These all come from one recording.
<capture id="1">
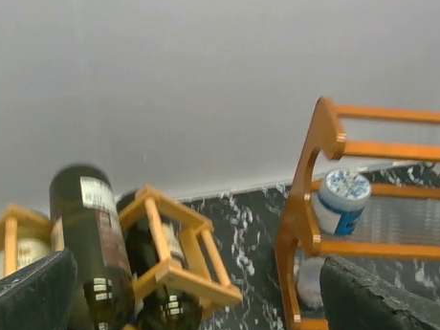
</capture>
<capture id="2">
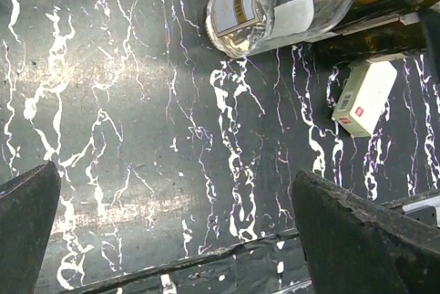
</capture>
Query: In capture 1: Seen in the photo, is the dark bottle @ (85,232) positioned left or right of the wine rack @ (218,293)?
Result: Left.
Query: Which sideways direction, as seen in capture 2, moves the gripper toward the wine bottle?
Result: Right.
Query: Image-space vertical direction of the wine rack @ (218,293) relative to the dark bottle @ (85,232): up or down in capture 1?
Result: Down.
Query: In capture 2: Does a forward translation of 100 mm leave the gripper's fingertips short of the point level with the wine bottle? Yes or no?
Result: Yes.
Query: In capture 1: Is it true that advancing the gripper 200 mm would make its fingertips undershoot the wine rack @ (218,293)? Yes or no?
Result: No.
